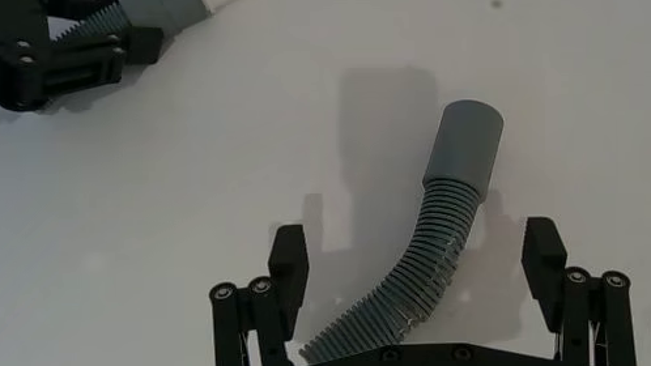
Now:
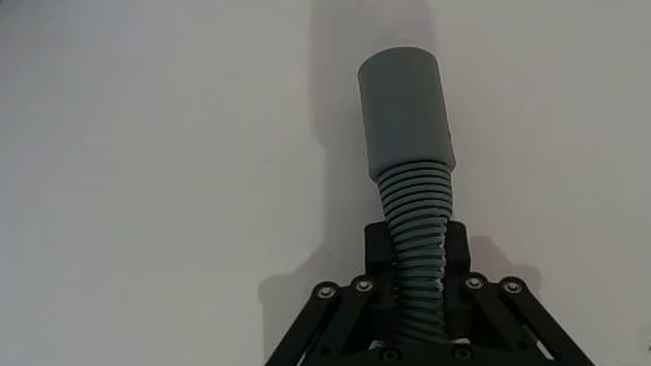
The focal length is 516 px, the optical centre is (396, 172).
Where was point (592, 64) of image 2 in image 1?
[590, 106]
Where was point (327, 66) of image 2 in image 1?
[384, 117]
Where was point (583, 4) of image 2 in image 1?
[580, 60]
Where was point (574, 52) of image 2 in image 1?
[575, 97]
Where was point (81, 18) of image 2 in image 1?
[194, 91]
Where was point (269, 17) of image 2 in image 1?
[337, 83]
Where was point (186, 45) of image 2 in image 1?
[275, 106]
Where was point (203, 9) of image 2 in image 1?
[286, 79]
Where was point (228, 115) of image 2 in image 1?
[309, 158]
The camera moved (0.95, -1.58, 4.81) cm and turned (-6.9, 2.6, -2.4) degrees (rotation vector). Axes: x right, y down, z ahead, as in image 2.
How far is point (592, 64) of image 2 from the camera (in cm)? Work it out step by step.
Match in image 1: (590, 106)
Lens distortion: small
With the camera's turn undone = (590, 106) rotated by (6.9, -2.6, 2.4) degrees = (571, 51)
Parallax in x = 571 - 592 = -21 px
Pixels from centre = 571 - 396 = 175 px
Depth = (focal length · move right - pixels from centre · move ahead) / parallax = (516 · 0.95 - 175 · 4.81) / (-21) = (490.2 - 841.75) / (-21) = -351.55 / (-21) = 16.7 cm
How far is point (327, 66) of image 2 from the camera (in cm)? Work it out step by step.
Match in image 1: (384, 117)
Lens distortion: small
With the camera's turn undone = (384, 117) rotated by (6.9, -2.6, 2.4) degrees = (364, 52)
Parallax in x = 364 - 327 = 37 px
Pixels from centre = 364 - 396 = -32 px
Depth = (focal length · move right - pixels from centre · move ahead) / parallax = (516 · 0.95 - (-32) · 4.81) / 37 = (490.2 - (-153.92)) / 37 = 644.12 / 37 = 17.4 cm
